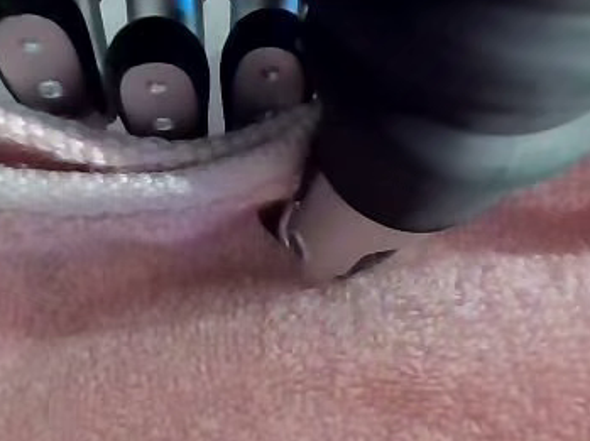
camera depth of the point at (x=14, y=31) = 9.1 cm
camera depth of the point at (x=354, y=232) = 9.8 cm
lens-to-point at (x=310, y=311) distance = 11.3 cm
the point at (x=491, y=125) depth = 6.7 cm
